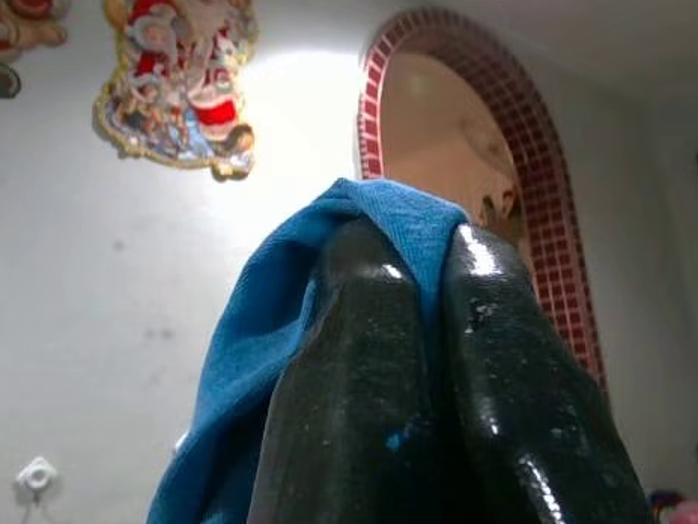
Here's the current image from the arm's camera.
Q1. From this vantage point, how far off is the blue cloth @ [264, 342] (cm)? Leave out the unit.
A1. 10.0

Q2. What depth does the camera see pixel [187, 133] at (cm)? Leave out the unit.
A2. 116.9

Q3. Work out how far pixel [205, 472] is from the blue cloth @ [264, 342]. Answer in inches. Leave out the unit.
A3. 0.8

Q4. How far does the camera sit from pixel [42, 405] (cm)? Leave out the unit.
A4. 91.6

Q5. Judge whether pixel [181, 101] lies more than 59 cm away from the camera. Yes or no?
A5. Yes.

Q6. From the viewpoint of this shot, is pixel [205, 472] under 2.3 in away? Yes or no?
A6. No.

